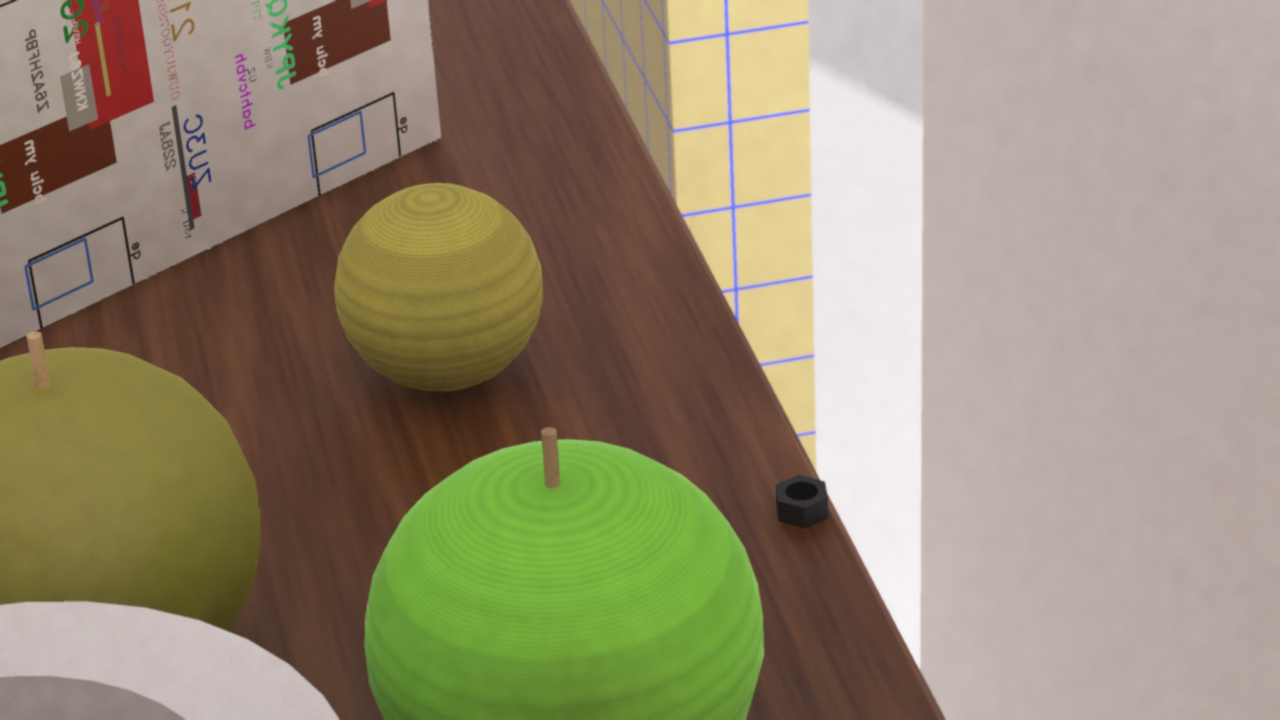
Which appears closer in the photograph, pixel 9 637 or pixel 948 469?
pixel 9 637

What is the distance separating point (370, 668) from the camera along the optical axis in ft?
1.562

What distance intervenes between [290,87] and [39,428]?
184 millimetres

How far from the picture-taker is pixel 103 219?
2.077 feet

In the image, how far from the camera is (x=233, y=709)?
0.444 metres

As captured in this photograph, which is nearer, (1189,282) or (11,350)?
(11,350)

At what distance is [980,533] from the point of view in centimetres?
140.0

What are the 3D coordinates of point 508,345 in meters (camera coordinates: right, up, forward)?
(-0.027, 0.003, 0.588)

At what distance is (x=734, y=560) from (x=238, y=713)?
0.085 meters

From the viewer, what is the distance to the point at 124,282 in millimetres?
644

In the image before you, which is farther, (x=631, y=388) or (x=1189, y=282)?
(x=1189, y=282)

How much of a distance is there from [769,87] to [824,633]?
1.223 meters

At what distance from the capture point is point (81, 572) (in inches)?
19.03

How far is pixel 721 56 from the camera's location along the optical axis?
1715 mm

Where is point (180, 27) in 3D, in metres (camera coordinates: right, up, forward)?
(-0.099, 0.072, 0.629)

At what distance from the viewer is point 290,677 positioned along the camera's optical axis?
450 millimetres

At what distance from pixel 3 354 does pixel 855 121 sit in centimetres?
192.0
